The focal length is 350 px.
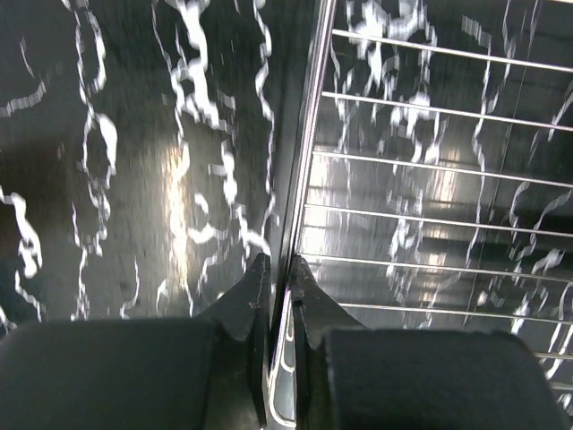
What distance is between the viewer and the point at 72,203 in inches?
8.28

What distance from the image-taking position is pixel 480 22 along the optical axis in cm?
19.7

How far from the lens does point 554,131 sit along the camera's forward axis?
0.220 m

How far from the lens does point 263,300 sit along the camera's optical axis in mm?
98

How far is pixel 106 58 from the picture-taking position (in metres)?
0.188

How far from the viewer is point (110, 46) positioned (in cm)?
18.6

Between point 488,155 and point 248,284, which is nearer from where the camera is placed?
point 248,284

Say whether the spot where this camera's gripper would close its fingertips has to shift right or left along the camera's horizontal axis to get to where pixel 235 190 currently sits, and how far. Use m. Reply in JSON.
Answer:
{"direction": "left", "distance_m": 0.031}

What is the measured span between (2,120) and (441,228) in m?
0.274

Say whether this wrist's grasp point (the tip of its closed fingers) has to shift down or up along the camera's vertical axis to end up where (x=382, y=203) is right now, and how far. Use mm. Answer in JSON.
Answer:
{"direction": "up", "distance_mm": 29}

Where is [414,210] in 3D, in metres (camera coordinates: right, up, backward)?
(0.084, 0.005, -0.229)

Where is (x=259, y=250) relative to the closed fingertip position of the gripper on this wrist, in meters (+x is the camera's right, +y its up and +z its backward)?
(-0.017, -0.002, -0.080)

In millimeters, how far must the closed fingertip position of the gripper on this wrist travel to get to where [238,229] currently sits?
81

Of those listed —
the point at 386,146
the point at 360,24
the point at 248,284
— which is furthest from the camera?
the point at 386,146

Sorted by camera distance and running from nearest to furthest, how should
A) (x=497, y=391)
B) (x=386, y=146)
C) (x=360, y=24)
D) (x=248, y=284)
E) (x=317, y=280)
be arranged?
(x=497, y=391), (x=248, y=284), (x=360, y=24), (x=386, y=146), (x=317, y=280)

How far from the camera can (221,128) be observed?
0.668 feet

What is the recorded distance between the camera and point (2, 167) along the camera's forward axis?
0.201 metres

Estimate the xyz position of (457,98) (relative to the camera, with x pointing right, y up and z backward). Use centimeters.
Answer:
(10.3, 7.2, -20.9)

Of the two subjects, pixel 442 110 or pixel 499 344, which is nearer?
pixel 499 344

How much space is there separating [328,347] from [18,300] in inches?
10.28

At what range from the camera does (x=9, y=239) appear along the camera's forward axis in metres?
0.214

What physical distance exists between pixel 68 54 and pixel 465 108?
0.229m

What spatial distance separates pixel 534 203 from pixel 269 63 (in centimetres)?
19.7

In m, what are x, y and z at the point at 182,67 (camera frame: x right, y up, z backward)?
(-0.058, 0.083, -0.192)

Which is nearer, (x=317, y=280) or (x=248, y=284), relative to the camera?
(x=248, y=284)

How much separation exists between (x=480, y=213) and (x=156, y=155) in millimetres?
212

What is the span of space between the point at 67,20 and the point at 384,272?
239 millimetres
